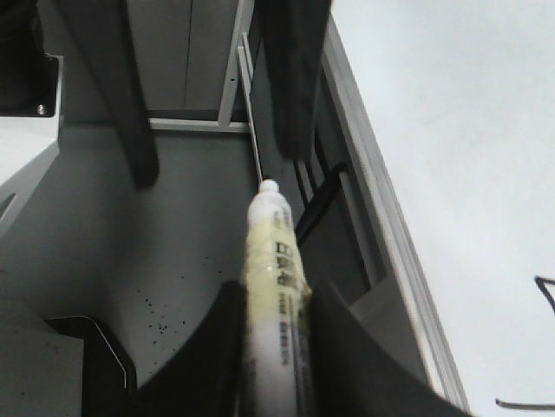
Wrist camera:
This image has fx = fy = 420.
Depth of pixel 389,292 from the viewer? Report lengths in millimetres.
~395 millimetres

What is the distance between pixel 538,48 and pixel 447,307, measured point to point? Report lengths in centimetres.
~20.1 centimetres

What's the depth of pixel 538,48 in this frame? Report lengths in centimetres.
~31.4 centimetres

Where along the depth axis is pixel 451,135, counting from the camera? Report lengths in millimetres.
~325 millimetres

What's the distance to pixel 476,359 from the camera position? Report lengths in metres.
~0.265 metres

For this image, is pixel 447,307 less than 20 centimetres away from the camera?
no

